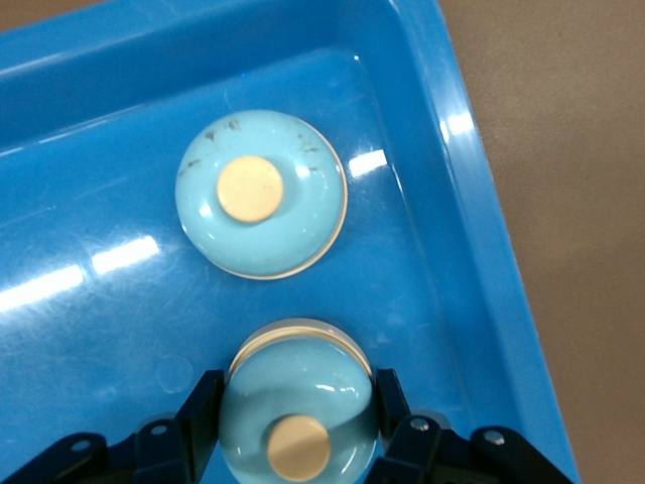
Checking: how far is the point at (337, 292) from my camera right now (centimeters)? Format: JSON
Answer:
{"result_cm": 16.1}
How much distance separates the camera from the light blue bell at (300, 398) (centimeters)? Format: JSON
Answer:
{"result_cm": 12.6}
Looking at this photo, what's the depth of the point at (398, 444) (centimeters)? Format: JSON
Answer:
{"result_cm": 10.2}
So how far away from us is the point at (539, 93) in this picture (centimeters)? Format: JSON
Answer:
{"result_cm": 16.1}
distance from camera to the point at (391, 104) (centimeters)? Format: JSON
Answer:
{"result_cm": 15.1}
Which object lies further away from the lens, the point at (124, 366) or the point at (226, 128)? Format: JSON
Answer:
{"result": "point at (124, 366)"}
